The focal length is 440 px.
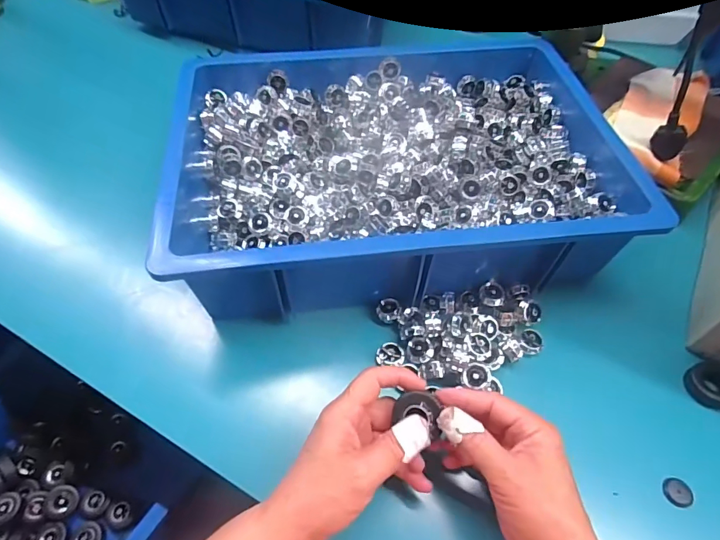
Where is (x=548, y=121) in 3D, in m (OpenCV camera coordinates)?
(0.230, -0.181, 0.528)

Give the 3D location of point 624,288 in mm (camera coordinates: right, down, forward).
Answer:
(359, 25, 589)

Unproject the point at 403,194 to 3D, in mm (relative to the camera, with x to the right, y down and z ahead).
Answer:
(46, -80, 457)

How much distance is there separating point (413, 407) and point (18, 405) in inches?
22.37

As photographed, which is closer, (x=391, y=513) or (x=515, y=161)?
(x=391, y=513)

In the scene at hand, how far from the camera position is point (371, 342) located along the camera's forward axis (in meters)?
0.441

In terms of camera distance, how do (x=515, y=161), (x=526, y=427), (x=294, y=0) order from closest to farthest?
1. (x=526, y=427)
2. (x=515, y=161)
3. (x=294, y=0)

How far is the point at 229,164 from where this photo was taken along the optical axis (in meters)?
0.475

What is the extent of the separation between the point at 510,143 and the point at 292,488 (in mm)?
435

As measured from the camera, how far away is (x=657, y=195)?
40.0 cm

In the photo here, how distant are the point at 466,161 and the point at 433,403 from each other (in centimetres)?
28.7

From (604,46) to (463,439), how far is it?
31.56 inches

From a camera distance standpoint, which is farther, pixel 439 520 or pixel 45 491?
pixel 45 491

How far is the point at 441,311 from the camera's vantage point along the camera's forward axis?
17.00 inches

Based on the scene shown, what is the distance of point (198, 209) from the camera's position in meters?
0.483

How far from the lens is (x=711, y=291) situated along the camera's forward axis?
44.1cm

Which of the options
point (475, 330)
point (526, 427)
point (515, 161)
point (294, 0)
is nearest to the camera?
point (526, 427)

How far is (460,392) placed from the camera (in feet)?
1.085

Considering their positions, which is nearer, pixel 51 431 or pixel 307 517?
pixel 307 517

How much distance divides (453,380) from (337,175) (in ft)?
0.835

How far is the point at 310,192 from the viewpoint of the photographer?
1.637 feet

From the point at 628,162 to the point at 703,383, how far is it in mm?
223

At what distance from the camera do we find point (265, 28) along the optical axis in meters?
0.710
